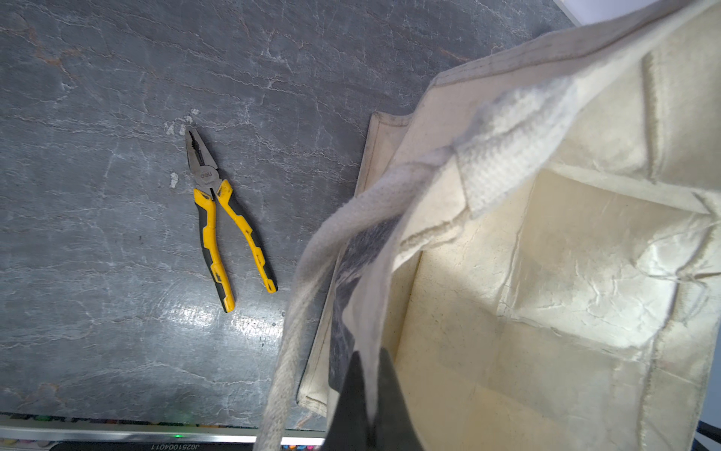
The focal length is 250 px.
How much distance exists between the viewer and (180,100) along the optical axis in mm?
251

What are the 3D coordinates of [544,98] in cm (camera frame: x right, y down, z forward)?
(4.6, -2.9, 6.4)

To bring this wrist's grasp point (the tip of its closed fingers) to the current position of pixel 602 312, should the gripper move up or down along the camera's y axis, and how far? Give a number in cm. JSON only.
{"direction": "down", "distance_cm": 2.5}

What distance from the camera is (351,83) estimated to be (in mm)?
312

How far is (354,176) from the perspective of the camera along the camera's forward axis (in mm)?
321

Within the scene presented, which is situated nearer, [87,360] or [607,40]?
[607,40]

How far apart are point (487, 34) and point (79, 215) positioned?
54.1 centimetres

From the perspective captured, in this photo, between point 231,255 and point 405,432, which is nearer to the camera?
point 405,432

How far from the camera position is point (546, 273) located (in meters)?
0.263

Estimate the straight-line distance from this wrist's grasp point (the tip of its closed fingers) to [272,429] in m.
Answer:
0.132

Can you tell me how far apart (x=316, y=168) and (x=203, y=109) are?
0.413ft

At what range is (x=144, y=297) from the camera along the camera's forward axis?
0.825 ft

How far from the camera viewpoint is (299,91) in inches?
11.44

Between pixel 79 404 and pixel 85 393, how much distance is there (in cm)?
1.2

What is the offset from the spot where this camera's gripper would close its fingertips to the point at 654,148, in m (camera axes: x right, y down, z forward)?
(0.141, -0.084, 0.027)

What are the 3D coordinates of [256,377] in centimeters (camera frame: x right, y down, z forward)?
(-12.5, 17.0, 29.5)

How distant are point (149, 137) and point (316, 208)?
0.571 ft

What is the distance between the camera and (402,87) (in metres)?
0.337

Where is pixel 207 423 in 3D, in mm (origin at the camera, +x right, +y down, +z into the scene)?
(-175, 211, 282)

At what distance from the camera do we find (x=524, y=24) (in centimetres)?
40.8

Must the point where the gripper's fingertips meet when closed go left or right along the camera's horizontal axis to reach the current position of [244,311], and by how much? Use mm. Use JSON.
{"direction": "left", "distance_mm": 134}

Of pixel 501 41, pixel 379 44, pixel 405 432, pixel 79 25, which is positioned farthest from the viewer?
pixel 501 41

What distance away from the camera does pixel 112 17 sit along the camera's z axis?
0.228 meters

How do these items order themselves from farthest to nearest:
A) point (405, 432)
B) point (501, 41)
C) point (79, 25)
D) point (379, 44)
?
point (501, 41)
point (379, 44)
point (79, 25)
point (405, 432)

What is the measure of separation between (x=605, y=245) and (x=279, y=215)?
0.317m

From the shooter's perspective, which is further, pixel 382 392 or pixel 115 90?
pixel 115 90

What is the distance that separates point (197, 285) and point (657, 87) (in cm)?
35.5
